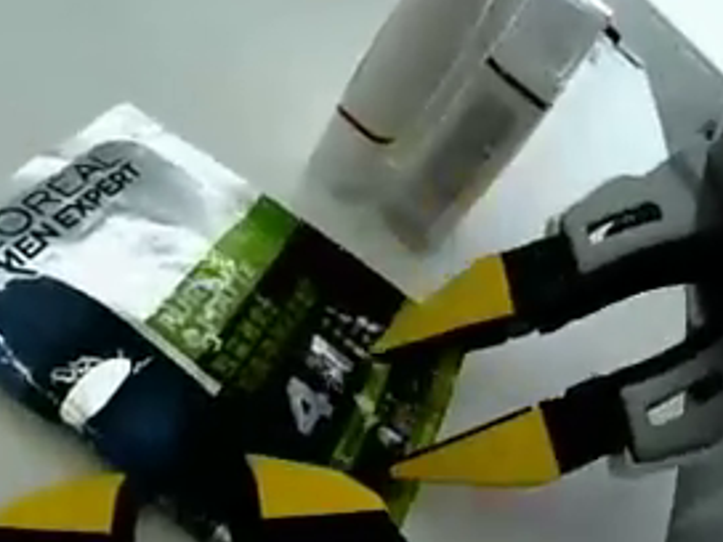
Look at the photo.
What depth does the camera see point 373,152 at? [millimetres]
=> Its depth is about 218 millimetres.
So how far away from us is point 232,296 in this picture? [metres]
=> It's roughly 0.167 metres from the lens.
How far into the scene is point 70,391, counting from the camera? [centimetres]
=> Approximately 12.3 centimetres.
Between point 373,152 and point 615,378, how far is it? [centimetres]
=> It's about 12.5 centimetres.
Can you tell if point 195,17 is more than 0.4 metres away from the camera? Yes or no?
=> No
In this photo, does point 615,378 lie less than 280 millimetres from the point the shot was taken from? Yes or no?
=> Yes
